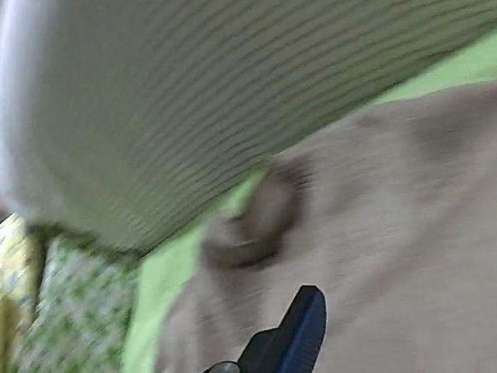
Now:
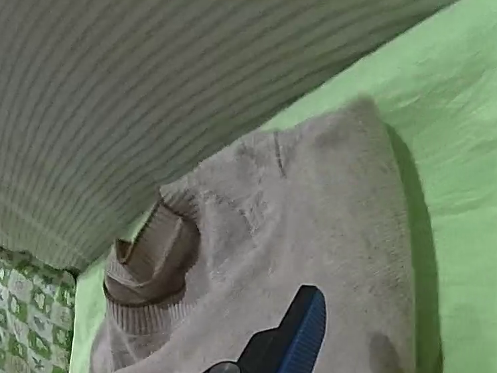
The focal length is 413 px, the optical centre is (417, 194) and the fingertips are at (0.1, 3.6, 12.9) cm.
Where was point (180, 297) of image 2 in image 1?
[273, 261]
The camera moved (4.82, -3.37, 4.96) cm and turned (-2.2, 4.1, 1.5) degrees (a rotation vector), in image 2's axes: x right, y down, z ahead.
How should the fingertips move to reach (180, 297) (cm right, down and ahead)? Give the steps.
In image 1: (273, 261)
Lens distortion: too large to triangulate
Depth by eye ≈ 24.5 cm
Right of the camera ≈ -16.4 cm
Down from the camera ≈ 7.2 cm
From the fingertips = (right, down, depth) − fingertips = (-16.4, 7.2, 24.5) − (0.1, 3.6, 12.9) = (-16.5, 3.6, 11.6) cm
Between the fingers? no
